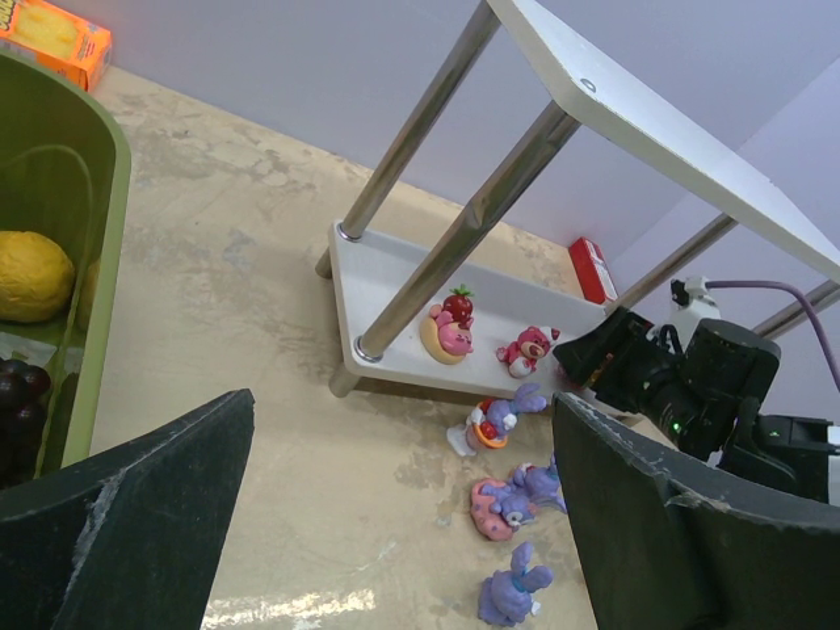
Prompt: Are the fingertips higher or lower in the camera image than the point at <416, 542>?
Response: Higher

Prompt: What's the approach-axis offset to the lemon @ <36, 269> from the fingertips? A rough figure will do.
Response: Around 17 cm

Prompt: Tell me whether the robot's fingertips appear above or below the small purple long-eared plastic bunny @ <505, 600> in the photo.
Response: Above

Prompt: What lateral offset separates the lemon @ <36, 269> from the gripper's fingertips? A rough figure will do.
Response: 25 cm to the left

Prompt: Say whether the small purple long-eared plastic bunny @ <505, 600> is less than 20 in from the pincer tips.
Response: Yes

